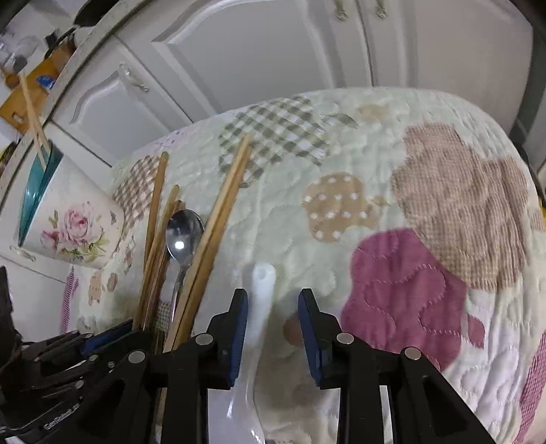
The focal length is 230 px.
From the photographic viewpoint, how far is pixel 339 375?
0.206ft

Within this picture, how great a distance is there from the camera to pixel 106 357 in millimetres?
101

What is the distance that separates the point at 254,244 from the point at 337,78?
414 millimetres

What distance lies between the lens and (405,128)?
0.144m

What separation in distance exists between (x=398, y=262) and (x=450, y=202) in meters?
0.055

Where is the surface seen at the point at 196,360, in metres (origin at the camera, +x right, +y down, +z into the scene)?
(-0.026, 0.046, 0.062)

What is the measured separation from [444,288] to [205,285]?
15.2 cm

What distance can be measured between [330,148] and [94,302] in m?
0.296

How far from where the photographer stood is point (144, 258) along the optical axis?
0.185 m

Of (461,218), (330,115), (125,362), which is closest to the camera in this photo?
(125,362)

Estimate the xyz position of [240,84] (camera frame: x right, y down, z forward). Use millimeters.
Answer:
(-68, -300, 419)

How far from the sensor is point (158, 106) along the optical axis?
0.467 metres

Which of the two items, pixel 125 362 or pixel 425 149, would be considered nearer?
pixel 125 362

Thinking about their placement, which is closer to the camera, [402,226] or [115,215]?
[402,226]

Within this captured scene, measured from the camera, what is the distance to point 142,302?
0.155m

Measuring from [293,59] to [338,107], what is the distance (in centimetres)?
28.1

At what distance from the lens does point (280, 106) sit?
0.202 m

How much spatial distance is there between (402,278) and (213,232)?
0.128 m

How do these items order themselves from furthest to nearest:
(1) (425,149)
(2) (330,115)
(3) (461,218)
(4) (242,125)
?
(4) (242,125), (2) (330,115), (1) (425,149), (3) (461,218)

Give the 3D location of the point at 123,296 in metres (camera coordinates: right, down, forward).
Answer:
(-0.146, 0.070, 0.176)

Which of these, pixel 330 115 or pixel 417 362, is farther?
pixel 330 115

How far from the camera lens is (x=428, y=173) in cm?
12.3

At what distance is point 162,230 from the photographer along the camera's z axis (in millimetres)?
183
